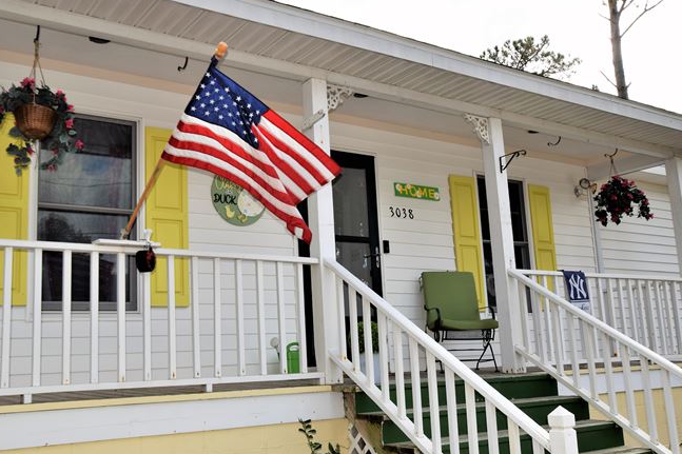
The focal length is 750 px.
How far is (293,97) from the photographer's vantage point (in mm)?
6021

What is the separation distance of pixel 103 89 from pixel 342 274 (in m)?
2.25

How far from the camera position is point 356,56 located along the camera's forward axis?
190 inches

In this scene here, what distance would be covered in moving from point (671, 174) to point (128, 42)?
5.53m

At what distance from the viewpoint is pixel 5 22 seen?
4285 mm

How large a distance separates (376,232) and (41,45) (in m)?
3.24

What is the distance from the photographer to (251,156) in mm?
3868

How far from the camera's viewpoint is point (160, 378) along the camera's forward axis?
5197 millimetres

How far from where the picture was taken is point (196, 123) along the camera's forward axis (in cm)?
369

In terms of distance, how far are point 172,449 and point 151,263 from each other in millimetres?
981

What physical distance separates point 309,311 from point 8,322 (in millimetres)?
3128

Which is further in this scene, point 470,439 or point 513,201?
point 513,201

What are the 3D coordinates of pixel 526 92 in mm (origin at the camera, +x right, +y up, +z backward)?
(1387, 1011, -5675)

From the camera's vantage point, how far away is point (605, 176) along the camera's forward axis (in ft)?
27.7

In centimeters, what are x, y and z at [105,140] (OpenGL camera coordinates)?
(-169, 62, -532)

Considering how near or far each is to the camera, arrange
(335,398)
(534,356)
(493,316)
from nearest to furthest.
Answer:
(335,398) → (534,356) → (493,316)

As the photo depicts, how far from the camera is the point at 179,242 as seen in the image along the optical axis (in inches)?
215

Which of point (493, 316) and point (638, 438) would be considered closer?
point (638, 438)

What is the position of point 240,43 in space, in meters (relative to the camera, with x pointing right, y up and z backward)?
(-0.61, 1.11, -4.51)

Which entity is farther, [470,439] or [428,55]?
[428,55]

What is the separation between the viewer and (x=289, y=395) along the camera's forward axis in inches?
171

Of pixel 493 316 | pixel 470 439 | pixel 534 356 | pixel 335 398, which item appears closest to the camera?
pixel 470 439

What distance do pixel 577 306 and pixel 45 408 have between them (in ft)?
13.9
